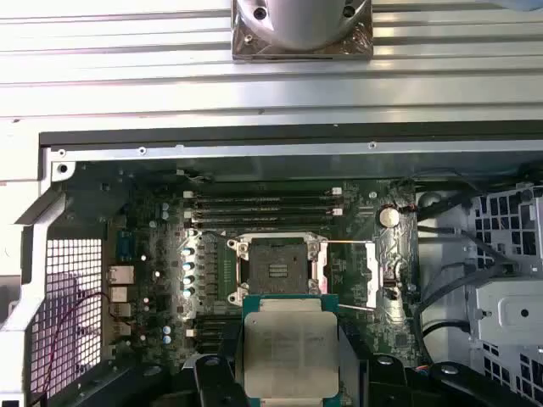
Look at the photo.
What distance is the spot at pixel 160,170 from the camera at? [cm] 29.3
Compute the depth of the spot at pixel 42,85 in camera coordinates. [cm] 37.6
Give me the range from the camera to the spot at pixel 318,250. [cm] 33.7
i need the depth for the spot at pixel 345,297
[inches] 13.3
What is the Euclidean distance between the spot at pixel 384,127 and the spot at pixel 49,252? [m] 0.244
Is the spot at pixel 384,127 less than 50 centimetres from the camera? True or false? true
